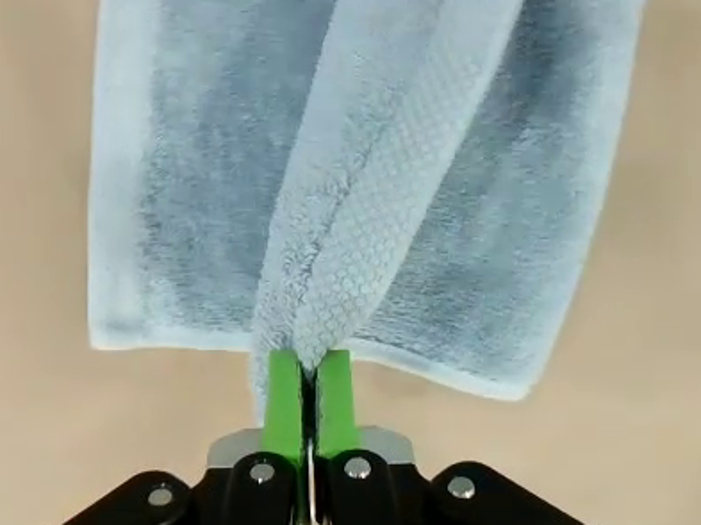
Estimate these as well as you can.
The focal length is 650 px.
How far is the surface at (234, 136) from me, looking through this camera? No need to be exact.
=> 199 mm.
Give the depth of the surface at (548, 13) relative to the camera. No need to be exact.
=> 179 mm.
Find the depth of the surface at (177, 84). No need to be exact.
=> 189 mm.
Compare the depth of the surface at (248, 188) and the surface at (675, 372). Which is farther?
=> The surface at (675, 372).
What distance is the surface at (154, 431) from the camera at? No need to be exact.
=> 237 mm.
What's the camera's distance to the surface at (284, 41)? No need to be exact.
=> 189 mm.
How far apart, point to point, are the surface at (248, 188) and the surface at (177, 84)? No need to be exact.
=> 40 mm.
